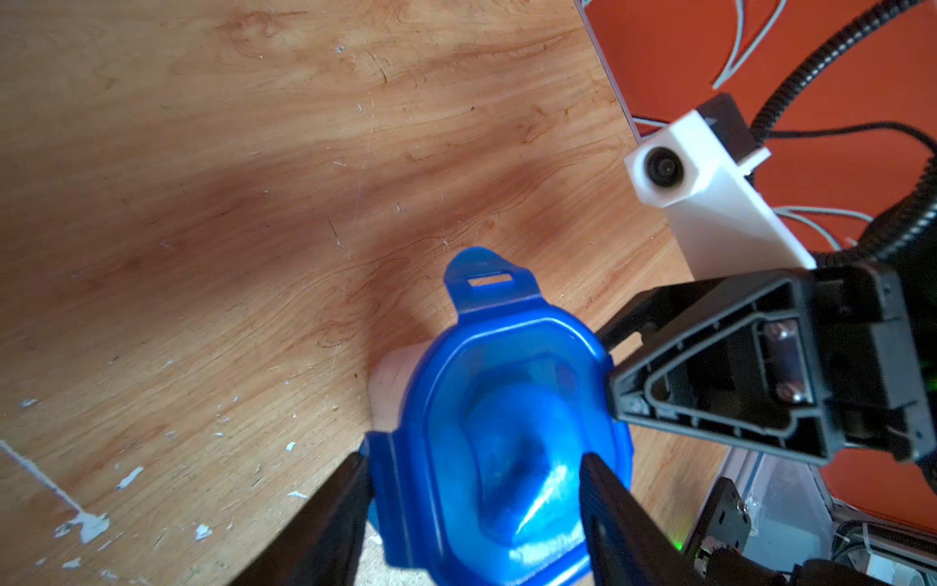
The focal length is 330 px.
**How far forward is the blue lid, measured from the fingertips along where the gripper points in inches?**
Projected onto the approach axis, the distance from the fingertips to the blue lid comes to 0.6 inches.

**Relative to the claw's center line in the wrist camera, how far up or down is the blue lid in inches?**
From the hand camera's perspective, the blue lid is offset from the gripper centerline by 0.2 inches up.

